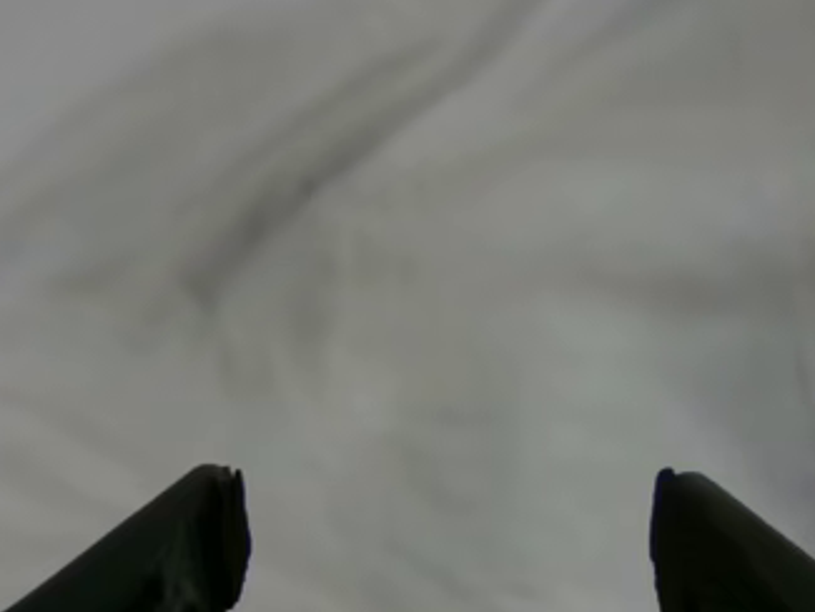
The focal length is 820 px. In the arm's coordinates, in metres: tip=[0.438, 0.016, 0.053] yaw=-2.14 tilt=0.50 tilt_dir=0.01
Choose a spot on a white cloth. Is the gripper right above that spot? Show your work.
White cloth: pixel (304, 136)
Where the gripper would land: (546, 386)
Gap right in the picture ≈ -0.050 m
Gap up in the picture ≈ 0.049 m
Picture right, in the arm's axes = (cos(yaw), sin(yaw)) = (cos(-2.14), sin(-2.14)) = (-0.539, -0.842)
Picture up, in the arm's axes = (-sin(yaw), cos(yaw)) = (0.842, -0.539)
Move = gap right × picture right + gap up × picture up = -0.050 × (-0.539, -0.842) + 0.049 × (0.842, -0.539) = (0.068, 0.016) m
Goal = tip + move = (0.438, 0.016) + (0.068, 0.016) = (0.506, 0.032) m
Distance to move = √(0.068² + 0.016²) = 0.070 m
Lined up (within 0.02 m)? 0.070 ≥ 0.02, so no
